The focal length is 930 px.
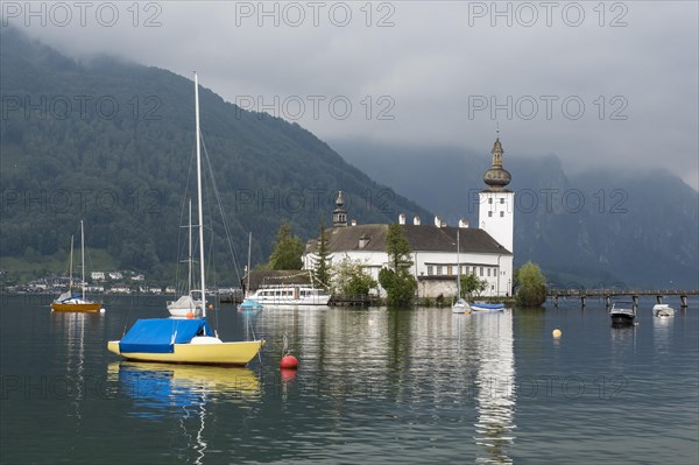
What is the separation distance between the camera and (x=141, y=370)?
175ft

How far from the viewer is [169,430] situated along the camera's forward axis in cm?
3453

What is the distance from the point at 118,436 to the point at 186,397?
911cm

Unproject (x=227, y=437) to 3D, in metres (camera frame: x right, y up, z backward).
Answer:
(-4.36, -7.35, -33.47)

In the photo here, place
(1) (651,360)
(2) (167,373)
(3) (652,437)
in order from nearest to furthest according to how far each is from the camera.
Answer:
(3) (652,437), (2) (167,373), (1) (651,360)

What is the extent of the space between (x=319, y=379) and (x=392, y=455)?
1935 cm

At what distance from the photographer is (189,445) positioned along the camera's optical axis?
32.0 m

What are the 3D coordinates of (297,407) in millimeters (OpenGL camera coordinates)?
(-2230, -7518, -40188)

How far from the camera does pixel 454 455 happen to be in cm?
3098

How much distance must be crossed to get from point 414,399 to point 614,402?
9379 mm

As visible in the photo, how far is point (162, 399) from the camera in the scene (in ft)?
137

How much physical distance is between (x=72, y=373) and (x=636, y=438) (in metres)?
31.5

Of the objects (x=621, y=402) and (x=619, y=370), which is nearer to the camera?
(x=621, y=402)

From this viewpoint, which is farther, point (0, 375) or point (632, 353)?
point (632, 353)

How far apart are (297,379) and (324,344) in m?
24.2

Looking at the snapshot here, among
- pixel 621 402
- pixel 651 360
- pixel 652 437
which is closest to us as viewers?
pixel 652 437

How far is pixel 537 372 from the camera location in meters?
56.0

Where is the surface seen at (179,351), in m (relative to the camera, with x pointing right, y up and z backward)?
(-9.82, -6.89, -54.12)

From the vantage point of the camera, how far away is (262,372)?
52656 millimetres

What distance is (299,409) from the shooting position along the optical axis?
39.5m

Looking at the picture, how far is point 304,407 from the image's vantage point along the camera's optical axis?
4019cm

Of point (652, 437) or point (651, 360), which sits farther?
point (651, 360)

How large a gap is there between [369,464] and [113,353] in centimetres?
3923
